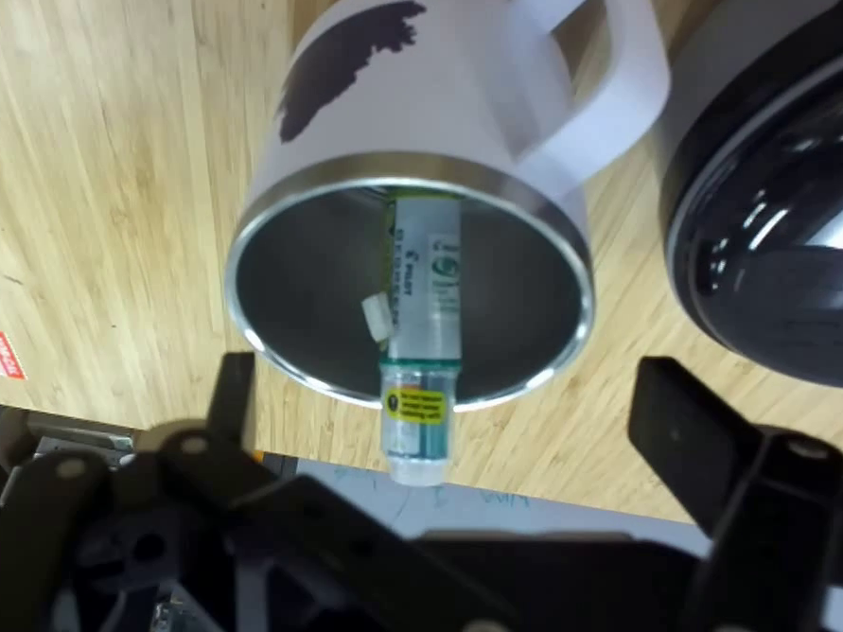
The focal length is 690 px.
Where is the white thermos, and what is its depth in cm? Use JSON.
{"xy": [443, 94], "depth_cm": 14.9}
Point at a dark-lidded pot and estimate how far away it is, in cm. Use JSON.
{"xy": [811, 225], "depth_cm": 16.6}
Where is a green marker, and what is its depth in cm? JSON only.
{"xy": [423, 320], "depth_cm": 17.9}
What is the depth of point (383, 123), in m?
0.14
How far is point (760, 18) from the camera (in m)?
0.17
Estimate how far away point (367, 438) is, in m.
0.41
